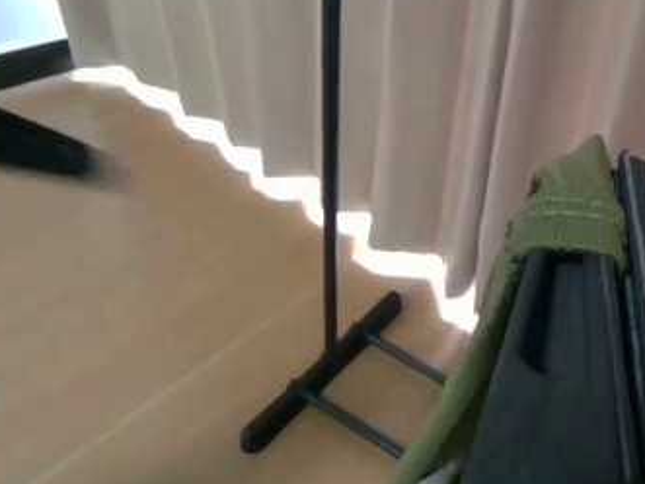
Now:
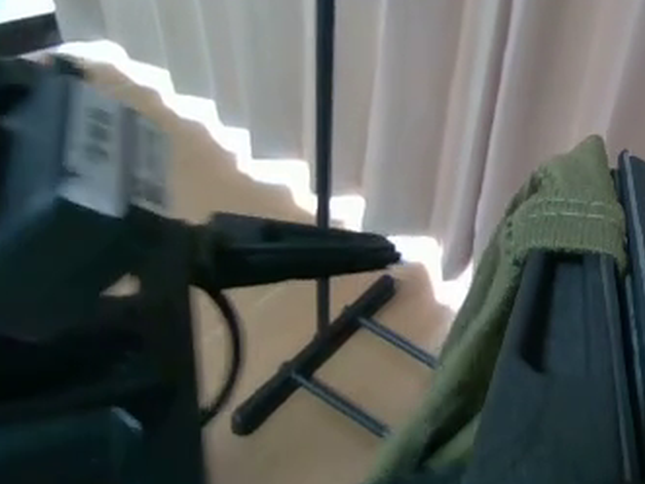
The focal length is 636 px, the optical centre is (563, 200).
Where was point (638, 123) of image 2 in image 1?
[640, 134]
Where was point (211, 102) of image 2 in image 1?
[221, 123]
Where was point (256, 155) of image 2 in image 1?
[268, 173]
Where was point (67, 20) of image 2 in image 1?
[79, 46]
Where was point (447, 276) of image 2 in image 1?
[451, 293]
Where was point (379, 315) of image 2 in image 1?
[386, 332]
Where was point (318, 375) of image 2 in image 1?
[326, 393]
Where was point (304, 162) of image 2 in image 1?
[316, 178]
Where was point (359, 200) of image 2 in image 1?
[366, 216]
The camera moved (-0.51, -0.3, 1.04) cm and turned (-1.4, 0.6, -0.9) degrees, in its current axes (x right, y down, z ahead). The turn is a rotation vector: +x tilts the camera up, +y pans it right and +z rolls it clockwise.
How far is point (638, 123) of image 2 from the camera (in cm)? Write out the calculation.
Same point in image 1: (640, 134)
Lens distortion: small
Corrected for the turn = (640, 134) rotated by (1.4, -0.6, 0.9) degrees = (635, 120)
Disparity in x = 635 - 638 = -3 px, too small to triangulate
Estimated depth ≈ 93.5 cm
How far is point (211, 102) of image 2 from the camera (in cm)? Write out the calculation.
Same point in image 1: (221, 123)
Lens distortion: small
Corrected for the turn = (221, 123) rotated by (1.4, -0.6, 0.9) degrees = (213, 101)
Disparity in x = 213 - 211 = 2 px, too small to triangulate
Estimated depth ≈ 138.6 cm
